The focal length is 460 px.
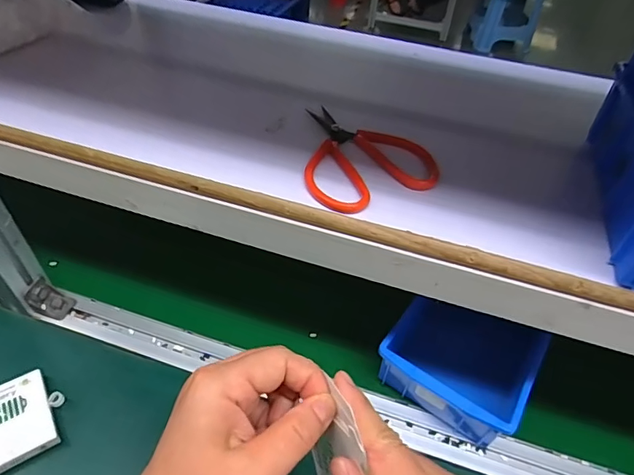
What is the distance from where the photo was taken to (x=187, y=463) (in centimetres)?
20.4

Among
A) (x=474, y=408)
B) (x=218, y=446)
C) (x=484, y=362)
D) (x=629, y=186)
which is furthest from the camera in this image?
(x=484, y=362)

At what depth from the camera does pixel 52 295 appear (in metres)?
0.510

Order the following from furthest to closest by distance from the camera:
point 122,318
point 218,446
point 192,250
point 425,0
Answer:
1. point 425,0
2. point 192,250
3. point 122,318
4. point 218,446

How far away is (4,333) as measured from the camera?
19.54 inches

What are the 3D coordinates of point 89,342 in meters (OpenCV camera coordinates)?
(-0.262, 0.121, 0.527)

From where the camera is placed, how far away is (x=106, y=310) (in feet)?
1.713

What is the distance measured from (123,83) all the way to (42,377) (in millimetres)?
325

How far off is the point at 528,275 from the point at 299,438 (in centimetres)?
17.9

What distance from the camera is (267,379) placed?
235 mm

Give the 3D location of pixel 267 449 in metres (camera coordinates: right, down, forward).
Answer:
(-0.023, 0.098, 0.212)

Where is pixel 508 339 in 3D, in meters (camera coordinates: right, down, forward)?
(0.189, 0.101, 0.454)

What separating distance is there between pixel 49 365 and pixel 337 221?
36.9cm

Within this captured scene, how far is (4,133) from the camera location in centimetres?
35.5

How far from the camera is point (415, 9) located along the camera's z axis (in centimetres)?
245.0

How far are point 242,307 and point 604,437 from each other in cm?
50.2

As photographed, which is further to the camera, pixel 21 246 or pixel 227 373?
pixel 21 246

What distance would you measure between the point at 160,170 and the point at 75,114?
0.802ft

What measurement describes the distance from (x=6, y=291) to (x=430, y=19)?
2431 mm

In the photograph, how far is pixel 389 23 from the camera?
8.453 ft

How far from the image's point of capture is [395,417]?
454mm

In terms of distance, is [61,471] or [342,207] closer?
[342,207]

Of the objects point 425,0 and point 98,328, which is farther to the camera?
point 425,0
